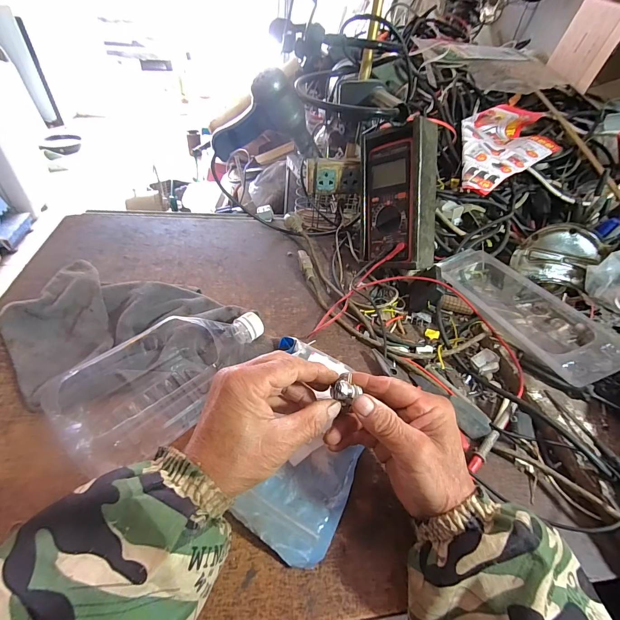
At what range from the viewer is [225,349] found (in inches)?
15.89

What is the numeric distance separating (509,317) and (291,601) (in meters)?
0.46

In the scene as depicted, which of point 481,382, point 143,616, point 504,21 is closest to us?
point 143,616

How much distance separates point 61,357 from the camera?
0.39 meters

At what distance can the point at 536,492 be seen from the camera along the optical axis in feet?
1.15

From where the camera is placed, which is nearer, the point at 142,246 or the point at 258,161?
the point at 142,246

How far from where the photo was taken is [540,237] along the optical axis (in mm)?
564

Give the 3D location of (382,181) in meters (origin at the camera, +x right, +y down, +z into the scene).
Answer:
(0.114, -0.201, 0.530)

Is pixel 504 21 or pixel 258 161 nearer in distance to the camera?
pixel 504 21

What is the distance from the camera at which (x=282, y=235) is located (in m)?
0.65

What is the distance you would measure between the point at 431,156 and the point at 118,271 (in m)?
0.49

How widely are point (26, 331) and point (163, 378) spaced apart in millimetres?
183

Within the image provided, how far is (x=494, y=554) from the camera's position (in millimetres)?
226

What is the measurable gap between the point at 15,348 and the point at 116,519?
1.005 ft

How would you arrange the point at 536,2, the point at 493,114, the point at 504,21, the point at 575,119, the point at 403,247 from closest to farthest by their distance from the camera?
the point at 403,247
the point at 493,114
the point at 575,119
the point at 536,2
the point at 504,21

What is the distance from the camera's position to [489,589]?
229 mm

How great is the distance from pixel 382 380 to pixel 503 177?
0.47 meters

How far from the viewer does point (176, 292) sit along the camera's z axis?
45.1 centimetres

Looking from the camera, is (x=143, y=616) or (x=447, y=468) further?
(x=447, y=468)

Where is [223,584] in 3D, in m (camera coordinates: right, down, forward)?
(-0.069, 0.218, 0.267)

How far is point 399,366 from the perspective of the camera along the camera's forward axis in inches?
17.79

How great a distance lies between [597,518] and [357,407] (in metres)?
0.28

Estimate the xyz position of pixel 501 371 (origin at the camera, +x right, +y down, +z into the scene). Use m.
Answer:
(0.253, 0.082, 0.447)
